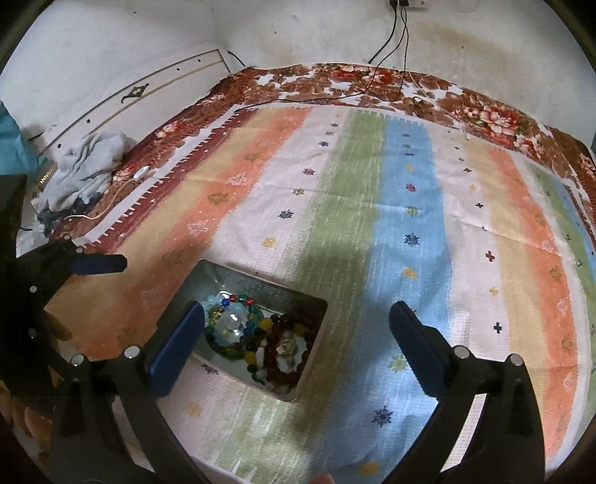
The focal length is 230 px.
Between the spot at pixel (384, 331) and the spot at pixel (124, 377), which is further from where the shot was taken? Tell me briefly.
The spot at pixel (384, 331) is further away.

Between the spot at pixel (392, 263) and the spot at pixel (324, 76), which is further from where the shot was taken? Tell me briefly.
The spot at pixel (324, 76) is further away.

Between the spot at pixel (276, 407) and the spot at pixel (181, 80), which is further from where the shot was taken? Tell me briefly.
The spot at pixel (181, 80) is further away.

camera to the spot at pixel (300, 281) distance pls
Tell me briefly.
The depth is 27.6 cm.

